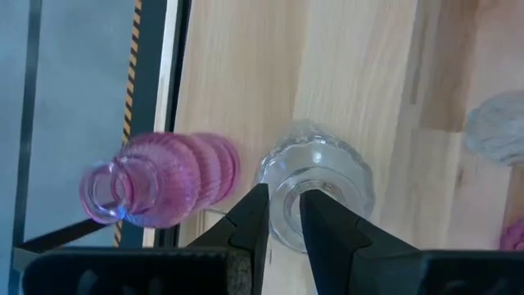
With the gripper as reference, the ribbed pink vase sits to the left.
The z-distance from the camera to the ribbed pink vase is 0.150 metres.
